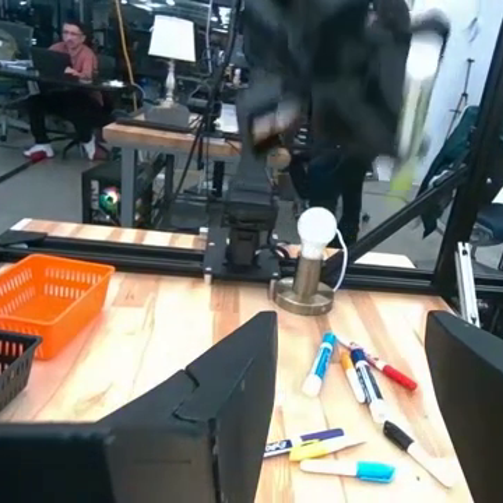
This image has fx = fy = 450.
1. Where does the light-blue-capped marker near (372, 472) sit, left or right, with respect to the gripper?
The answer is right.
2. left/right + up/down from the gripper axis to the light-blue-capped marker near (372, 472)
Move the gripper 4 cm to the right and 27 cm down.
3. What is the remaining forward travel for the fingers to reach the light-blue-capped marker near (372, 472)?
22 cm or so.
